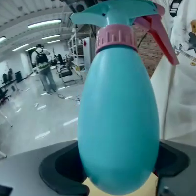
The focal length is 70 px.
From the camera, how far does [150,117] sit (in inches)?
1.97

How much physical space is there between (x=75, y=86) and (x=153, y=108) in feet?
9.45

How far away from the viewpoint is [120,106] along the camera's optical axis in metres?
0.05

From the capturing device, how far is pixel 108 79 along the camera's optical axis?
0.197ft

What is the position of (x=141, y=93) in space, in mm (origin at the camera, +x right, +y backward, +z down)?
(34, -53, -4)

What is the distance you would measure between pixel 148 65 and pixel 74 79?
291.0cm

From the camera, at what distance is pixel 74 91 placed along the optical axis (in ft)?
8.23

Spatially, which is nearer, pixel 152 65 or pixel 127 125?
pixel 127 125

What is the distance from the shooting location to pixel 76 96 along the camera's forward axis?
7.487 feet

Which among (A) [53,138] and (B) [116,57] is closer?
(B) [116,57]

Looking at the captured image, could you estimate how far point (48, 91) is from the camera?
8.262 ft

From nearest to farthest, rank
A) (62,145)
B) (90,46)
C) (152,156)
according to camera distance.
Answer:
(152,156), (62,145), (90,46)

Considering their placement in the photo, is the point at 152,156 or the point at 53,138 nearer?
the point at 152,156

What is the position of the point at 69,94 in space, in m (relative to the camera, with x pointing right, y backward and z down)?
(-0.914, -2.413, -0.129)

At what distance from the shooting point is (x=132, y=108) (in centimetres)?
5.2

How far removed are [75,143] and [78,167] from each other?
1.23 inches

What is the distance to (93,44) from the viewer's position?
165.9cm

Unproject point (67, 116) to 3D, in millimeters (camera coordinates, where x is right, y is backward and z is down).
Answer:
(-706, -1679, 413)

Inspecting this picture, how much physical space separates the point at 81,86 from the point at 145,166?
2851 millimetres

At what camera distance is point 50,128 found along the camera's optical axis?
4.774 ft

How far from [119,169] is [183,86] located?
0.22 m

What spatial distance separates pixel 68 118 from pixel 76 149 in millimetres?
1742

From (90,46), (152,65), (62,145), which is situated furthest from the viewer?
(90,46)
